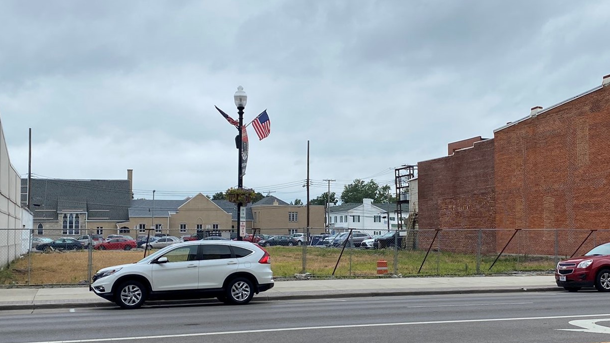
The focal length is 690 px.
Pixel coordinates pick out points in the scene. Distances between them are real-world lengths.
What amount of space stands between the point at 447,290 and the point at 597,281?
14.6 ft

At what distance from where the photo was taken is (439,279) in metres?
23.9

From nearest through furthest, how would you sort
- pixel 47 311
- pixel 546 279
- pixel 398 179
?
pixel 47 311 < pixel 546 279 < pixel 398 179

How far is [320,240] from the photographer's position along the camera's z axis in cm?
6583

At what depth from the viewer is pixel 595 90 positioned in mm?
35028

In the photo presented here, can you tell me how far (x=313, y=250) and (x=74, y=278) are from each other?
71.0ft

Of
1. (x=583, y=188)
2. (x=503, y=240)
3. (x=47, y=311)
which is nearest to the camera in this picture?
(x=47, y=311)

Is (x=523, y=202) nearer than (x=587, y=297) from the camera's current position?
No

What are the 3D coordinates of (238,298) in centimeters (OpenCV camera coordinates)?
(-160, 306, 1666)

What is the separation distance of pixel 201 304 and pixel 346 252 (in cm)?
2770

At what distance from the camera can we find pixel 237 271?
16620 millimetres

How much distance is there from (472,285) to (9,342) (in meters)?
14.8

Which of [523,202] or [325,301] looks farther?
[523,202]

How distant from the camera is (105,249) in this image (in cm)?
5061

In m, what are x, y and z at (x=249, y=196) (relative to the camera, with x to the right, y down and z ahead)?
(-1.60, 0.73, 20.10)

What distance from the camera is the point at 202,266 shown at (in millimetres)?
16459

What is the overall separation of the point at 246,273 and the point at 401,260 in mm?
20090

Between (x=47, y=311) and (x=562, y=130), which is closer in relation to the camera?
(x=47, y=311)

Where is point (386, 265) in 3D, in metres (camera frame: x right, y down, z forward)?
(3.37, 3.88, 28.09)

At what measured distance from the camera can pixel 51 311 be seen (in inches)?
638

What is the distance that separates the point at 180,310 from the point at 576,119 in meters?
27.9

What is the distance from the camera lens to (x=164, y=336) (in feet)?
36.0

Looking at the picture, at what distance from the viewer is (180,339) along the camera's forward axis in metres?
10.6
